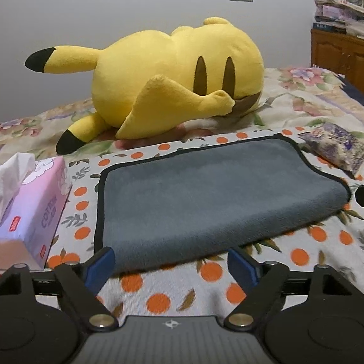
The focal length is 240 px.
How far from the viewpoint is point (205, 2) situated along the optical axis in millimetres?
1182

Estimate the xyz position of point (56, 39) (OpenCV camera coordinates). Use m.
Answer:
(-0.768, -0.913, 1.125)

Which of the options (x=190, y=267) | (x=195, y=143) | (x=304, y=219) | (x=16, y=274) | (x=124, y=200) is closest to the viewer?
(x=16, y=274)

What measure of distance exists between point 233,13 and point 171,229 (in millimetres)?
1595

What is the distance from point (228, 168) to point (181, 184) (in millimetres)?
71

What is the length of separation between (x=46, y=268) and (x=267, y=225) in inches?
9.56

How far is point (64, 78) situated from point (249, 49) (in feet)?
4.294

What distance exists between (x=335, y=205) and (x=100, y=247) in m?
0.265

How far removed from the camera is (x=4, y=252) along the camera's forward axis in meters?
0.191

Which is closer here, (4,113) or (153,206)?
(153,206)

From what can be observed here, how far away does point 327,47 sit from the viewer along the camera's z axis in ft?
4.140

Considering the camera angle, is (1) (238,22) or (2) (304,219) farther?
(1) (238,22)

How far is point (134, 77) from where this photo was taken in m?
0.405

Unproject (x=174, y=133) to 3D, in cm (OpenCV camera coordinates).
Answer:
(-1.5, -9.7, 46.3)

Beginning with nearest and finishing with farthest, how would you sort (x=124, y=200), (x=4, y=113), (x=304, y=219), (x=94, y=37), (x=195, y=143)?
(x=304, y=219)
(x=124, y=200)
(x=195, y=143)
(x=94, y=37)
(x=4, y=113)

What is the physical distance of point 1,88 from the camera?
118.2cm

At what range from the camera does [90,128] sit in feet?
1.635

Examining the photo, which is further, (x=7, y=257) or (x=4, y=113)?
(x=4, y=113)

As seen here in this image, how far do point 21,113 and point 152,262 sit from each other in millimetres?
1680

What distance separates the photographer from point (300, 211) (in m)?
0.235

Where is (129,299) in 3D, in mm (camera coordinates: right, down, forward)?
(-47, 105, 190)

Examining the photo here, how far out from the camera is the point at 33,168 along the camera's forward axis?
27.6cm

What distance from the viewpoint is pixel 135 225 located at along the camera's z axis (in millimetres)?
236
